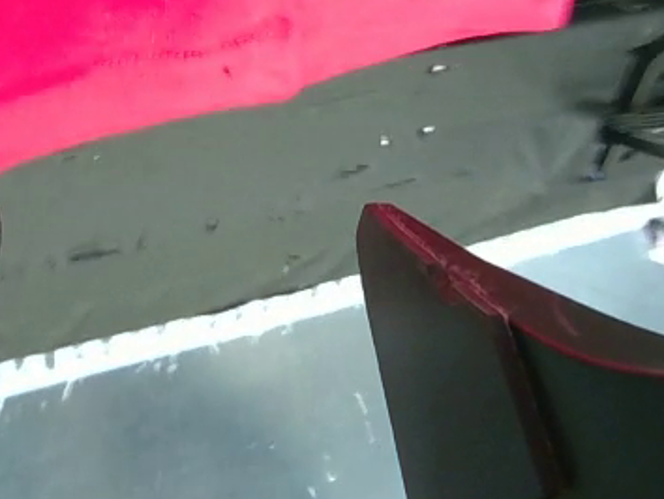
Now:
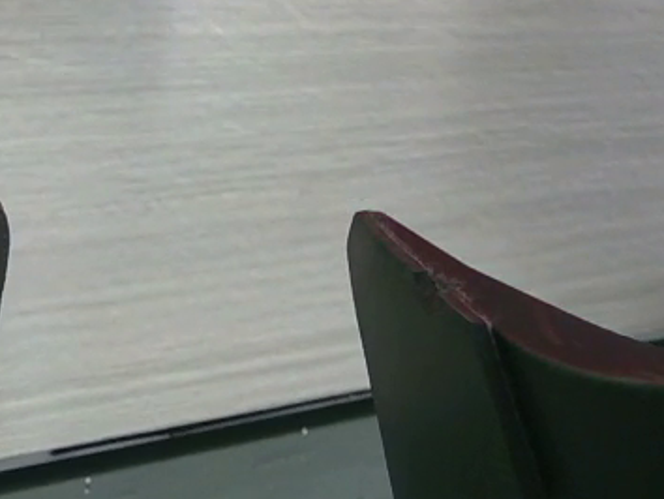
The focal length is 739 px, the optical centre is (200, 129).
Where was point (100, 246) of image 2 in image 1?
out of view
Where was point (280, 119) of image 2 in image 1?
out of view
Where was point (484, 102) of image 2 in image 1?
out of view
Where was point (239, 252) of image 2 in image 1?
out of view
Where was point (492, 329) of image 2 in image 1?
on the gripper
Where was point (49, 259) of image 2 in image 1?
out of view
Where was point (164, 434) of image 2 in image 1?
out of view
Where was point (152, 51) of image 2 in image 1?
out of view
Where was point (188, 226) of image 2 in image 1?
out of view
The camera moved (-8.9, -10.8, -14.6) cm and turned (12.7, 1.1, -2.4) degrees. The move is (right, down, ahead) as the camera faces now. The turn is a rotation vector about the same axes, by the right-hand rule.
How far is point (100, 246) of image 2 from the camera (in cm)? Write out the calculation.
Match in image 1: out of view, so can't triangulate
Depth ≈ 27.8 cm
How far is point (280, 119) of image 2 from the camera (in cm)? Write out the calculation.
Match in image 1: out of view, so can't triangulate
Depth ≈ 28.0 cm
